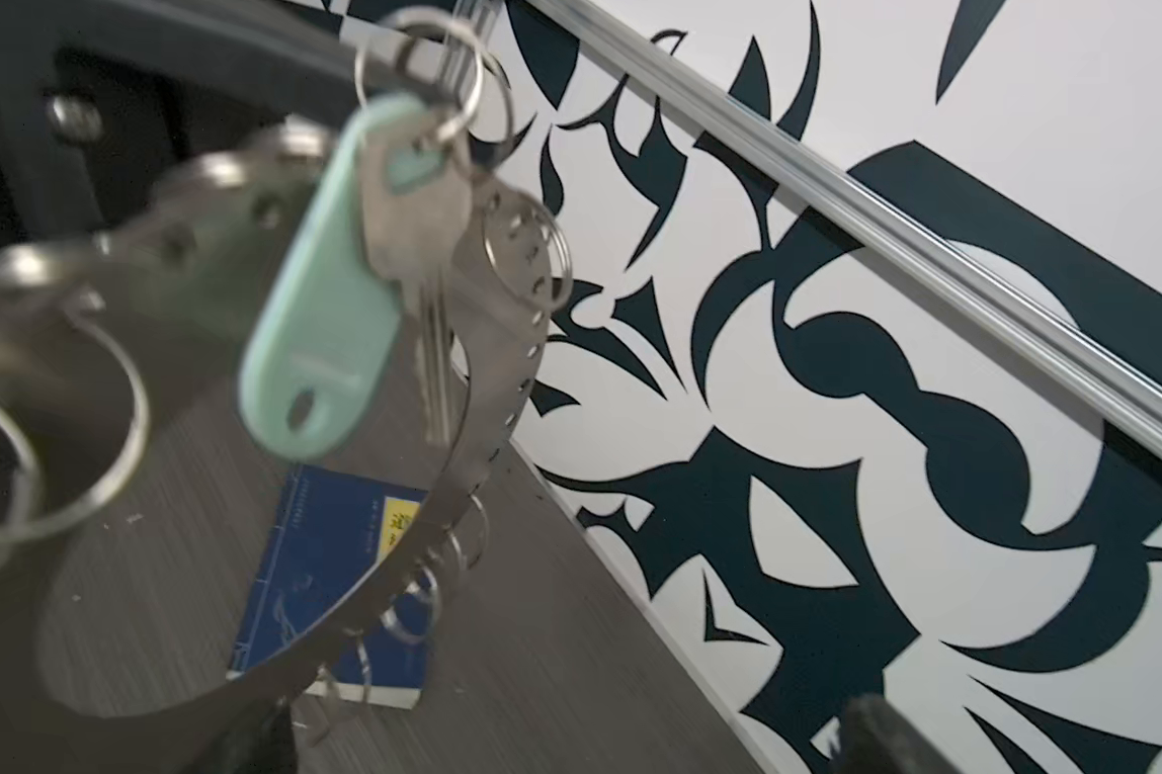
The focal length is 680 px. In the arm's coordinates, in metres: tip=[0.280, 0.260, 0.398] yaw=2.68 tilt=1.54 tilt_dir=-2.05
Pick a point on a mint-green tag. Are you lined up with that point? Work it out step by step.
Mint-green tag: pixel (323, 317)
Going straight down, the gripper lands: below the picture
Gap right in the picture ~ -0.050 m
Gap up in the picture ~ 0.024 m
Picture right, in the arm's axes = (cos(yaw), sin(yaw)) = (cos(2.68), sin(2.68)) = (-0.895, 0.445)
Picture up, in the arm's axes = (-sin(yaw), cos(yaw)) = (-0.445, -0.895)
Move = gap right * picture right + gap up * picture up = -0.050 * (-0.895, 0.445) + 0.024 * (-0.445, -0.895) = (0.034, -0.044) m
New position = tip + move = (0.280, 0.260) + (0.034, -0.044) = (0.314, 0.216) m
Length of the move = sqrt(0.034**2 + (-0.044)**2) = 0.056 m
Lined up (within 0.02 m)? 0.056 >= 0.02, so no
